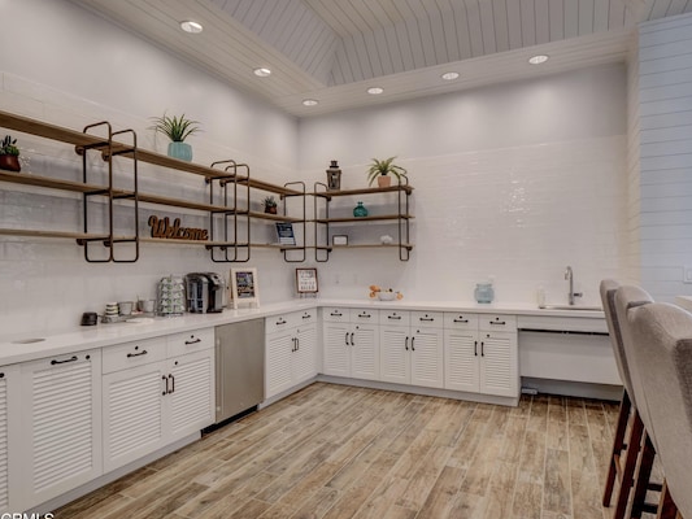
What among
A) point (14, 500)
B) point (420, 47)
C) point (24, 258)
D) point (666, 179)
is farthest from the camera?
point (420, 47)

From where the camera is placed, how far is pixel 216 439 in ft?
10.3

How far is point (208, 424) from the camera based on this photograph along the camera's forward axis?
318 centimetres

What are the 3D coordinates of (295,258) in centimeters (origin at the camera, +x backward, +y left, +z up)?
(-517, 61, 1)

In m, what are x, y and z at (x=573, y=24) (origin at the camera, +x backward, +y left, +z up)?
(-3.40, -1.80, 1.87)

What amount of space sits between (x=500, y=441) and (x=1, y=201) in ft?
11.7

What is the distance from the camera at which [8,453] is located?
2.02 m

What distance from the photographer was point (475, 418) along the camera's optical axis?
3.51 m

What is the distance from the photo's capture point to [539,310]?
3657 millimetres

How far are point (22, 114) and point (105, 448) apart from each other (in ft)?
6.81

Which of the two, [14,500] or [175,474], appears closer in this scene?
[14,500]

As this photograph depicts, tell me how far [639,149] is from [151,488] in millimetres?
4141

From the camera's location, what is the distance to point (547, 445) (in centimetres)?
296

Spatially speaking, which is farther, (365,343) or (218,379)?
(365,343)

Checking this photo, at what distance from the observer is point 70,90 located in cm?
294

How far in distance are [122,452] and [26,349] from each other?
833 millimetres

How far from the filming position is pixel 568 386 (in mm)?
4024

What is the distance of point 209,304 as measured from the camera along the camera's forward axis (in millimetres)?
3665

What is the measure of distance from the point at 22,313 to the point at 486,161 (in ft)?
13.3

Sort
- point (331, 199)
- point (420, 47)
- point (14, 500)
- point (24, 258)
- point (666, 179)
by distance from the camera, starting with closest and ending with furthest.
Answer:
1. point (14, 500)
2. point (24, 258)
3. point (666, 179)
4. point (420, 47)
5. point (331, 199)

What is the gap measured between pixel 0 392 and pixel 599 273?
4.44 m

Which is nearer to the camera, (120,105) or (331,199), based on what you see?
(120,105)

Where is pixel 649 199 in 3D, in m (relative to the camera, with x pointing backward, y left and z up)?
(-3.28, -2.35, 0.46)
